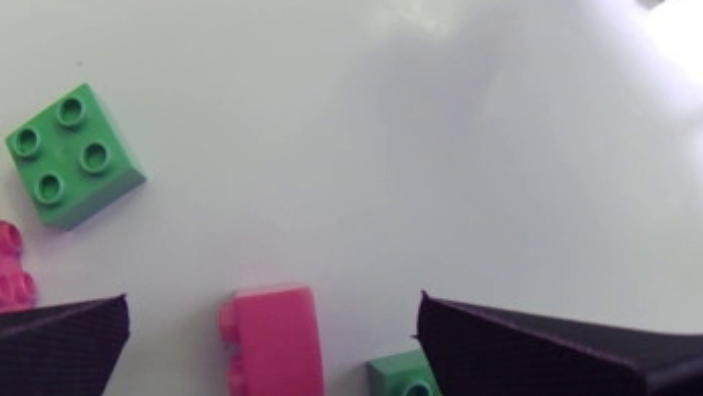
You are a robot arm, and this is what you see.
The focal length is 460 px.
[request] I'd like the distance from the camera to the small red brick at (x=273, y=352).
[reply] 105 mm
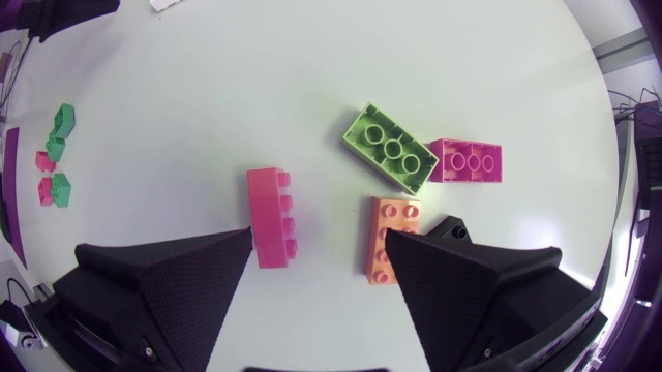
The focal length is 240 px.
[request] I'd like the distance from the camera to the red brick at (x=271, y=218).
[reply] 138 mm
